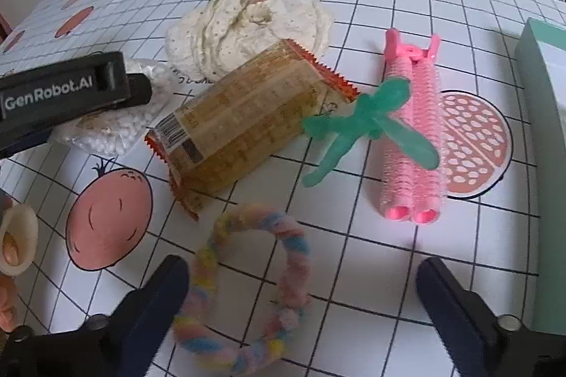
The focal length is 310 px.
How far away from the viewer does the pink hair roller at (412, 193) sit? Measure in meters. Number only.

0.112

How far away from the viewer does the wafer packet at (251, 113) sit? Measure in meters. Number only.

0.134

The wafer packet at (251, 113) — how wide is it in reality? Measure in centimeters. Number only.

4.4

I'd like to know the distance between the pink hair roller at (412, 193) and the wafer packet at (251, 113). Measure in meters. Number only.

0.076

